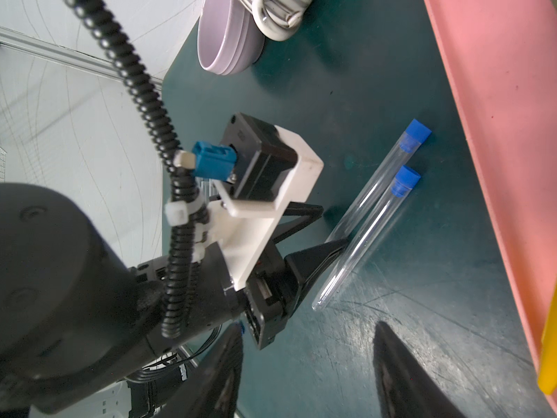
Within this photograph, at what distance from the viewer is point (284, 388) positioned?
11.65 inches

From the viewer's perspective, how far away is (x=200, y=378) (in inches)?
2.93

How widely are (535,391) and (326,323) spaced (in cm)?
15.6

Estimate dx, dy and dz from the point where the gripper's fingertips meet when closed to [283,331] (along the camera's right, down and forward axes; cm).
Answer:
(-0.2, 9.4, 20.3)

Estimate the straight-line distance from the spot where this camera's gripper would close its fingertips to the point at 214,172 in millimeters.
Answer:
79

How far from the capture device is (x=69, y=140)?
72.1cm

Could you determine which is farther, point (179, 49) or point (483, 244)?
point (179, 49)

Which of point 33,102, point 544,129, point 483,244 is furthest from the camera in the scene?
point 33,102

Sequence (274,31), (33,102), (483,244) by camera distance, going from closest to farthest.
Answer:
(483,244), (274,31), (33,102)

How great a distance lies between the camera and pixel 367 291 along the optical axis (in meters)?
0.21

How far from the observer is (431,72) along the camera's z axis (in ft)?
0.54

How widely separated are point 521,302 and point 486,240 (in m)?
0.04

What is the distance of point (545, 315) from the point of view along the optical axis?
0.11 meters

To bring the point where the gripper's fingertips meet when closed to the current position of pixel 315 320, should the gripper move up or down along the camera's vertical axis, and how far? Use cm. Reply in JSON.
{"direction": "down", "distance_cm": 6.4}

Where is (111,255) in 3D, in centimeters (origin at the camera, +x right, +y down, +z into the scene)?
(-7.5, 2.0, 11.7)

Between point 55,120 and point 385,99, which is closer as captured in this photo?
point 385,99

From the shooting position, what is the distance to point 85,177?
0.74m

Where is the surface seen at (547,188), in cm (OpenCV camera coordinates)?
(14.8, -1.0, 11.2)

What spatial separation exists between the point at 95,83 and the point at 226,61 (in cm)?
66.5

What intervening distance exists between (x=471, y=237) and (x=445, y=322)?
0.194 feet

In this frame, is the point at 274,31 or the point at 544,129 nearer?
the point at 544,129

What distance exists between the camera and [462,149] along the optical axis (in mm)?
148

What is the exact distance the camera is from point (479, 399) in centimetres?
13.9

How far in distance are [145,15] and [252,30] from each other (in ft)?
1.53

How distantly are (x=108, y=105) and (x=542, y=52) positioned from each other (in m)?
0.95

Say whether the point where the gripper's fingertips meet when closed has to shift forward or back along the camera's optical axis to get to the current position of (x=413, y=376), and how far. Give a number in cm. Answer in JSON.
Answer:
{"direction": "back", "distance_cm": 3.1}

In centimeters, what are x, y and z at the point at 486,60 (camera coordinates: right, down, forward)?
(13.3, -8.8, 13.3)
